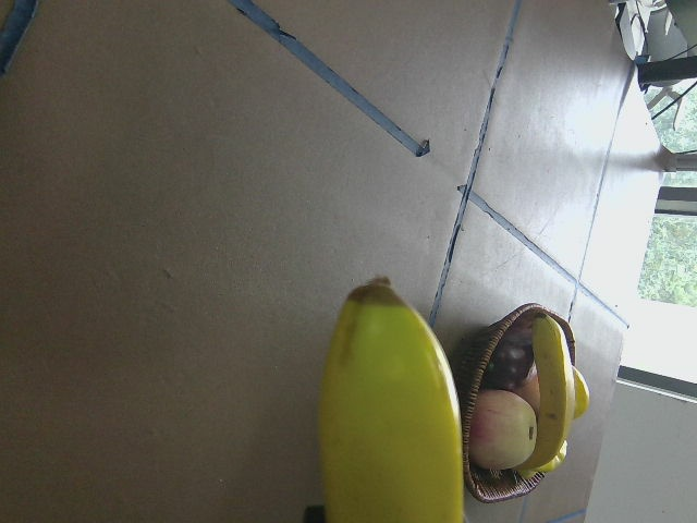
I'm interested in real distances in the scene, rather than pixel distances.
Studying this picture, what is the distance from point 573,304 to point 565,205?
179mm

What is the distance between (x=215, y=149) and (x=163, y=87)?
4.4cm

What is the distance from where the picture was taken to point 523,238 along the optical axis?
635 mm

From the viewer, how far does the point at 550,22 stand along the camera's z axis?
0.611 metres

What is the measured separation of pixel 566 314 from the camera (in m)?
0.798

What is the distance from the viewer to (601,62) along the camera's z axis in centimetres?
76.2

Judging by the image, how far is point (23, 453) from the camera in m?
0.243

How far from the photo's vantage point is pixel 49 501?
0.837 ft

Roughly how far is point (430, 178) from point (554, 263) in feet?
1.147

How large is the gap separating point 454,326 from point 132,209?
0.364 meters

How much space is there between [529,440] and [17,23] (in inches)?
20.82

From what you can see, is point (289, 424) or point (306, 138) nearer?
point (306, 138)

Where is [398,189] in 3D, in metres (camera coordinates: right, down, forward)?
(0.042, -0.065, 0.434)

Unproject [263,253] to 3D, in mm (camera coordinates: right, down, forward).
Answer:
(-57, -7, 335)

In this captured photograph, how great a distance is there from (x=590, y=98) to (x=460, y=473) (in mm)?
744

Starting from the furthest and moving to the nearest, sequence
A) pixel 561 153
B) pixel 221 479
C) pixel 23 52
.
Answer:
pixel 561 153 > pixel 221 479 > pixel 23 52

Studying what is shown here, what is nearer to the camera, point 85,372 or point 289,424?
point 85,372

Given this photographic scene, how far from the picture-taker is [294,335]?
0.367 m

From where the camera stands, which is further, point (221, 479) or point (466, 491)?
point (466, 491)

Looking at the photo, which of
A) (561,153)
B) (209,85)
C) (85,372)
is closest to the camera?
(85,372)

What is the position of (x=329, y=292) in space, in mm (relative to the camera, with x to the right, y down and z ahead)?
(-15, 22, 388)

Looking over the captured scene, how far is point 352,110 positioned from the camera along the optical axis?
0.379m

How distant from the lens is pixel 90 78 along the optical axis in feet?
0.797
